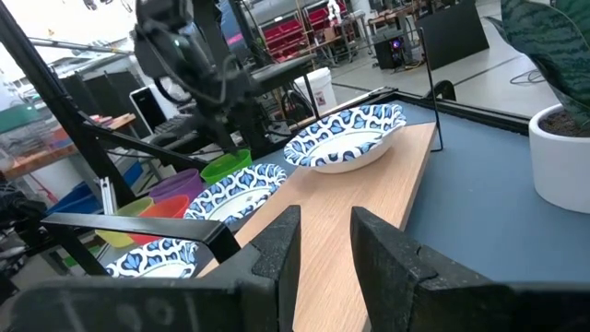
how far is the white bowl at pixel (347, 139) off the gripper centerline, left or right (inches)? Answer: Should be 2.8 inches to the right.
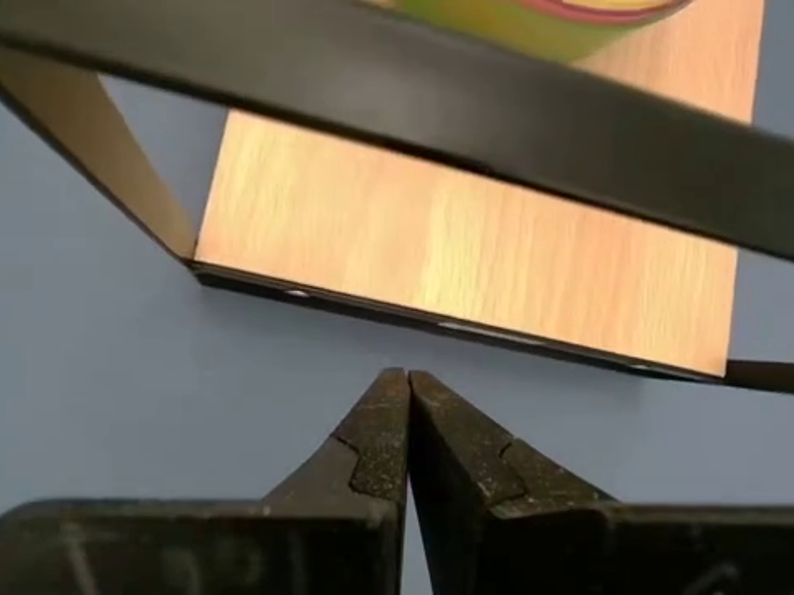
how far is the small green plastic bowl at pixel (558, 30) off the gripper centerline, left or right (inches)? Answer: Should be 2.0 inches to the right.
